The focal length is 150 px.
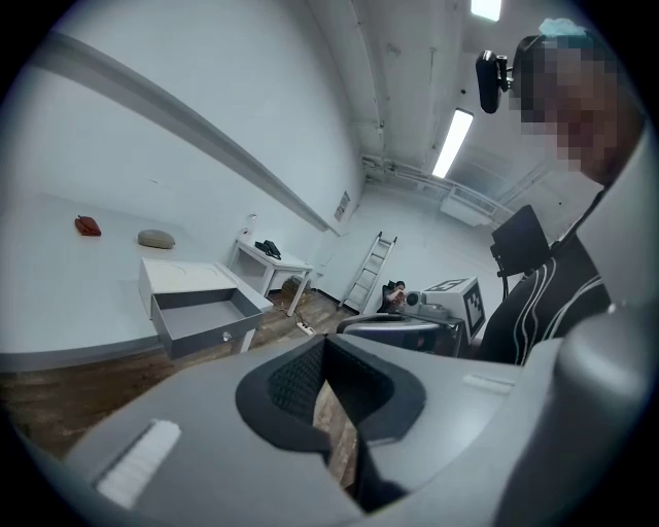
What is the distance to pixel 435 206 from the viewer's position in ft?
10.14

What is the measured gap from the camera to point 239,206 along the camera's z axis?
51.60 inches

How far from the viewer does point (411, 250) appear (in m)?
3.16

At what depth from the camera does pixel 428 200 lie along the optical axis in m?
3.15

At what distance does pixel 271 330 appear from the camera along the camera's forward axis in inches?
61.81

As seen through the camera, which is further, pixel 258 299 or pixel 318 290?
pixel 318 290

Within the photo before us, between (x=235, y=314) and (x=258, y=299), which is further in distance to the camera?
(x=258, y=299)

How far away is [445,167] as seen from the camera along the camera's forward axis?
1.72 meters

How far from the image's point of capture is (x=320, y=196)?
2198 mm

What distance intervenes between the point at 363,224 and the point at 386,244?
0.71 m

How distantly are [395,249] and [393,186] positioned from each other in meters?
1.61

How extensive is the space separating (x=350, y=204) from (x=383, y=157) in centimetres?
118.9

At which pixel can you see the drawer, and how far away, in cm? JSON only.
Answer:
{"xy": [202, 317], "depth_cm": 30.3}

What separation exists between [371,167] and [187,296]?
12.136 feet

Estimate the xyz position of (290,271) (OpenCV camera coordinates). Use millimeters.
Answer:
(-408, 86, 1628)

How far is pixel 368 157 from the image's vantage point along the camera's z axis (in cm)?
275.0

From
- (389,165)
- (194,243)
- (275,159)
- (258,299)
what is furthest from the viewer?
(389,165)

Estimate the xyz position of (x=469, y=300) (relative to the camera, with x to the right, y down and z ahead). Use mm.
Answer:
(156, 41, 136)

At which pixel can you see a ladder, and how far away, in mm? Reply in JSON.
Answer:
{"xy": [372, 269], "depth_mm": 3366}
